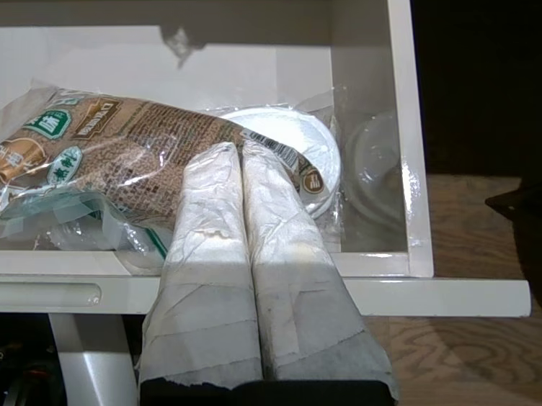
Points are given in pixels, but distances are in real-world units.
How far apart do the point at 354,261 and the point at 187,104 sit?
0.804ft

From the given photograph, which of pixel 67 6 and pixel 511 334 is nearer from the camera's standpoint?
pixel 67 6

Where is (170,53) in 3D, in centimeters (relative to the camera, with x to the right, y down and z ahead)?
(-10.4, -15.6, 47.1)

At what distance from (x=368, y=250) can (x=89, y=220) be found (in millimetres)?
221

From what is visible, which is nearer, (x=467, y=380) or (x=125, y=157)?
(x=125, y=157)

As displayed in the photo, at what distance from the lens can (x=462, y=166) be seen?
3.007 feet

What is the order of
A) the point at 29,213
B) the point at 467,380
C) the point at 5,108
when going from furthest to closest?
the point at 467,380
the point at 5,108
the point at 29,213

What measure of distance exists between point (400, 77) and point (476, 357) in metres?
0.689

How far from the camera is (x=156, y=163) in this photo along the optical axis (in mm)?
319

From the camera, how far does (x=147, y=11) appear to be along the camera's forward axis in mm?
473

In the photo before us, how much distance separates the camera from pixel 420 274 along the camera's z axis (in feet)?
1.054

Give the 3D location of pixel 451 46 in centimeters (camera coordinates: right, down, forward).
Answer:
(34.8, -30.7, 96.1)

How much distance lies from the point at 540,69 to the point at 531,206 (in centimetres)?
28.1

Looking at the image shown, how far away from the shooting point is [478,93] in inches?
37.35

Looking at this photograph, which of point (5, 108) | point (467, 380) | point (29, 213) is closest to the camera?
point (29, 213)

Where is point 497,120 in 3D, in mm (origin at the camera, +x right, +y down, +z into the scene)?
(421, -157, 945)

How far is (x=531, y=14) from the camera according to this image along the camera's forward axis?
3.284 feet

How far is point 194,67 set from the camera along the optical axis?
47.3 centimetres

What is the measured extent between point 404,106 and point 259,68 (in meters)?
0.192

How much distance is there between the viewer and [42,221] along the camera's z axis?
1.038ft

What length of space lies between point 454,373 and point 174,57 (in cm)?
71.5

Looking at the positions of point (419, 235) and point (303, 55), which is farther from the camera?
point (303, 55)

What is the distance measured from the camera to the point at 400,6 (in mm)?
346
